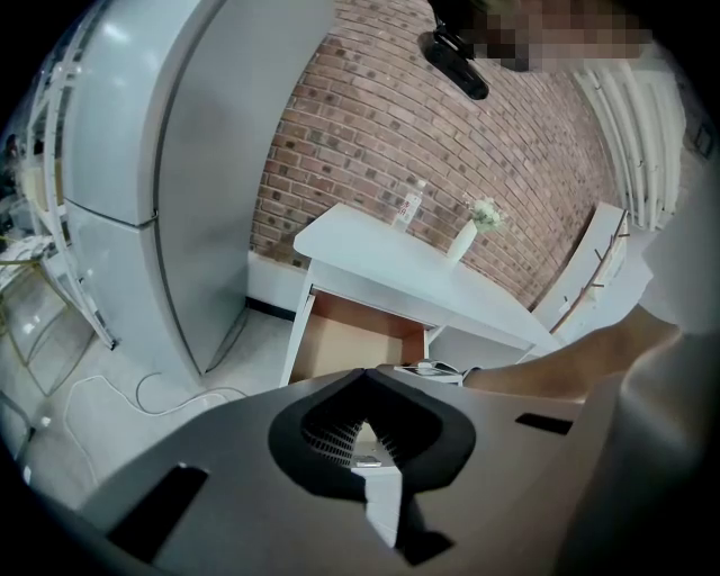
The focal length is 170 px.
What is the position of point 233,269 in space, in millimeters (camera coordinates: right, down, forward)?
(-538, -68, 616)

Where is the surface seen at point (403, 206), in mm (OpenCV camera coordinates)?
(162, -306, 610)

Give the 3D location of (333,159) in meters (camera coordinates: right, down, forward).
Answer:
(-0.113, -0.517, 0.594)

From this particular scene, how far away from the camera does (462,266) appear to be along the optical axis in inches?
29.80

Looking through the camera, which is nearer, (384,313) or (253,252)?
(384,313)

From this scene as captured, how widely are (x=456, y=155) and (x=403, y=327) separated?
30.69 inches

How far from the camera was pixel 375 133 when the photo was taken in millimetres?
544

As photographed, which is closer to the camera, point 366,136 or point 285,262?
point 366,136

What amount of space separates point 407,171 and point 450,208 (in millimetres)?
275

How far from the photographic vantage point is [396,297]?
0.984ft

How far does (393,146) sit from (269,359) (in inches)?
43.74

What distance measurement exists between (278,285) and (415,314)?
767 mm

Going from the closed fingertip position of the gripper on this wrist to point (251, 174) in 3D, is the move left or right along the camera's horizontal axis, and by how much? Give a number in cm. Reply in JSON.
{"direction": "left", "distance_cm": 39.7}

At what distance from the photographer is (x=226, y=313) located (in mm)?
650

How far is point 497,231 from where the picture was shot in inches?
30.90

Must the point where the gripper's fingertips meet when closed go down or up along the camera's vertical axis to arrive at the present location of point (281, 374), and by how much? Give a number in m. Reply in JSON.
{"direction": "down", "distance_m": 0.366}

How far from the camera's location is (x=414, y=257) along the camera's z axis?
1.422ft

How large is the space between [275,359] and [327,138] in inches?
40.08

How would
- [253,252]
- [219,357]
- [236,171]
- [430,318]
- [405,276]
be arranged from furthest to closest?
[253,252] > [219,357] > [236,171] > [430,318] > [405,276]

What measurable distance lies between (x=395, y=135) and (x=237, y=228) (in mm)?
725

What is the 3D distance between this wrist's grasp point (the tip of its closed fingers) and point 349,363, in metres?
0.300

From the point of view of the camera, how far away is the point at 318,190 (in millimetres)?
661

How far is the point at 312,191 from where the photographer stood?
2.168 ft

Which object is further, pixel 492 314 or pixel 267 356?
pixel 267 356

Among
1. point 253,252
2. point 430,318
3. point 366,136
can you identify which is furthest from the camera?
point 253,252

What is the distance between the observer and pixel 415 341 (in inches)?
15.89

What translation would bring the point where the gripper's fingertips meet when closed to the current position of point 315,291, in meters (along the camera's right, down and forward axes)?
(-0.095, -0.041, 0.205)
